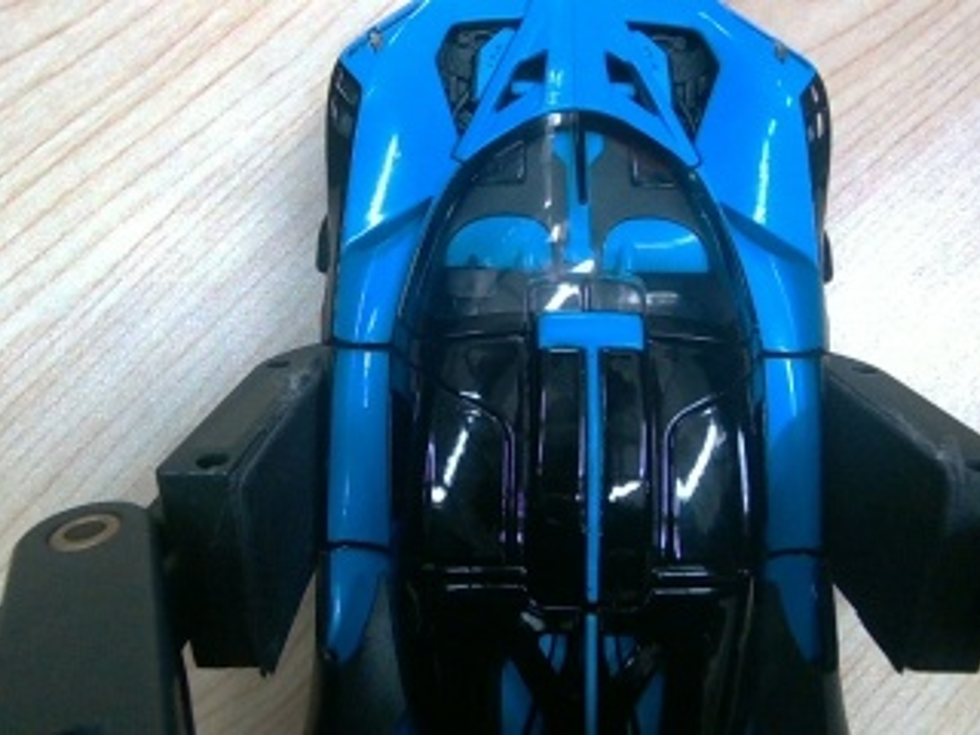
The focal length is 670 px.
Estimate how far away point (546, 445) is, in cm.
6.7
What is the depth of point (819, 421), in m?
0.075
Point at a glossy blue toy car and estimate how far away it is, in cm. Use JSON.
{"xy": [574, 246], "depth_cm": 7.3}
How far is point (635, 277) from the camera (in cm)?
7.3
